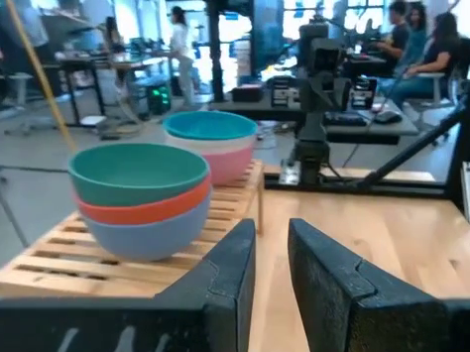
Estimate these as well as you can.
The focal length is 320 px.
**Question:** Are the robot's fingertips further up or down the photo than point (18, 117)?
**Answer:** down

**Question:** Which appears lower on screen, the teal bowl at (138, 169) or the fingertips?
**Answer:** the fingertips

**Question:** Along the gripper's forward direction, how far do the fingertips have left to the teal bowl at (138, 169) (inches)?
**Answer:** 11.9 inches

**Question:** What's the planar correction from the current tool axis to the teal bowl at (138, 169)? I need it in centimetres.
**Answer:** 15.0 centimetres to the left, then 7.2 centimetres down

